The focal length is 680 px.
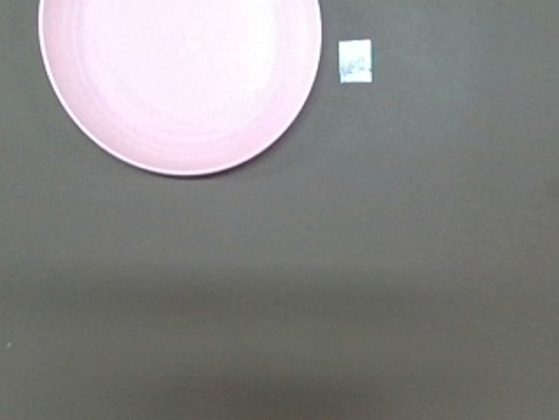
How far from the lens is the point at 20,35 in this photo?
0.52 m

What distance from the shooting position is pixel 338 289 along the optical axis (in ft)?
1.75

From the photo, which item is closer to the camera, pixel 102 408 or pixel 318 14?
pixel 318 14

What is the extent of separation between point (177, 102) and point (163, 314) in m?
0.16

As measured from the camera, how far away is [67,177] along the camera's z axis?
526mm

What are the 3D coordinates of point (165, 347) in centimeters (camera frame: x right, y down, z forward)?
(-9.1, 11.0, 53.6)

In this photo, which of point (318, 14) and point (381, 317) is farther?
point (381, 317)

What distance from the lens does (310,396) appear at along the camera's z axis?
539mm

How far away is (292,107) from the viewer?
50.8 cm

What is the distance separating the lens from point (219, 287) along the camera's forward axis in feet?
1.75

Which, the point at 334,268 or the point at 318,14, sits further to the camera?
the point at 334,268

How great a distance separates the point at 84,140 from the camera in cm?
52.5

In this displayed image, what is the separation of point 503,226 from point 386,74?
15.0cm

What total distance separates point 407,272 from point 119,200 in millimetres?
231

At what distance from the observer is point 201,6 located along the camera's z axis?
0.51 meters

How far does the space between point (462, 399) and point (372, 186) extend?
190 mm

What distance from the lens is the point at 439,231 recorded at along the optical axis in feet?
1.74

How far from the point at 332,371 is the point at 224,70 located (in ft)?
0.81

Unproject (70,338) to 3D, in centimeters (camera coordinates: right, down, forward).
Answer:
(-16.6, 10.3, 53.5)

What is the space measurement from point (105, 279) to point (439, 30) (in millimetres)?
318

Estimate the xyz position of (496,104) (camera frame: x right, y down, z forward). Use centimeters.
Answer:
(16.7, -8.0, 52.5)
